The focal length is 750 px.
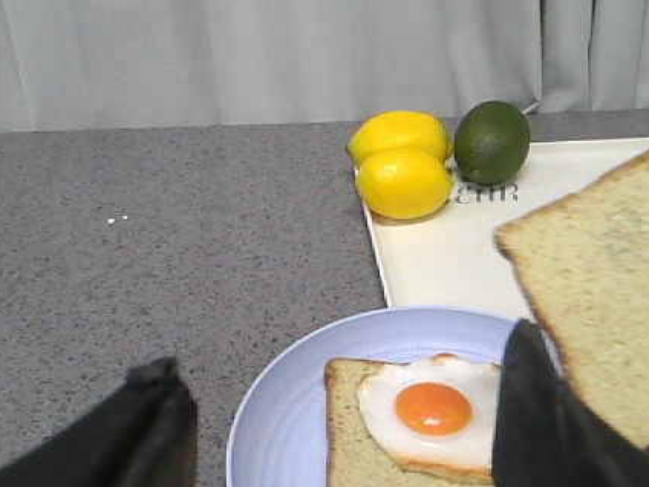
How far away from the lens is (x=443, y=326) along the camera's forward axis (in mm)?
469

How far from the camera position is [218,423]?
44.0cm

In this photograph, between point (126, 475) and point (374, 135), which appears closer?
point (126, 475)

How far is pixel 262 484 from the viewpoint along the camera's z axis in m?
0.384

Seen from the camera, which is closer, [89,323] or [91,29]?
[89,323]

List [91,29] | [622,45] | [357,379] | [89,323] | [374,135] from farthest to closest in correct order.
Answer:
[622,45]
[91,29]
[374,135]
[89,323]
[357,379]

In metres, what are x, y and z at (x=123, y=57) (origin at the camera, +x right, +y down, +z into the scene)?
(-0.192, -0.178, 0.733)

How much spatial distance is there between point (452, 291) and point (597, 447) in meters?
0.452

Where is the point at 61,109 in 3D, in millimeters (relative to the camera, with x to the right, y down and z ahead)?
(-258, -132, 758)

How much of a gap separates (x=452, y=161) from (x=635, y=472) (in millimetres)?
624

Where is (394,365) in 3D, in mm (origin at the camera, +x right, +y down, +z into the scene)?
(41, 71, 435)

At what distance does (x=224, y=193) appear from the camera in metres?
0.665

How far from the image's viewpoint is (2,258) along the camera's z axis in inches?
23.09

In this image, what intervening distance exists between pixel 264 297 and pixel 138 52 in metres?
0.324

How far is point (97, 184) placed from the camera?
2.234 ft

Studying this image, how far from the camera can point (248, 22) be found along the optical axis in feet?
2.389

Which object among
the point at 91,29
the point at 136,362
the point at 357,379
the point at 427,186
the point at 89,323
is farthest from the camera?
the point at 91,29

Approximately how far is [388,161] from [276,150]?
0.174 metres

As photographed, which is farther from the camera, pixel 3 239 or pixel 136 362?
pixel 3 239

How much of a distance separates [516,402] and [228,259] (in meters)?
0.480

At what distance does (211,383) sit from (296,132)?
1.193ft

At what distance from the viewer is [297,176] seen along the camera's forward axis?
2.255 feet

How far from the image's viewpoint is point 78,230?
2.029ft
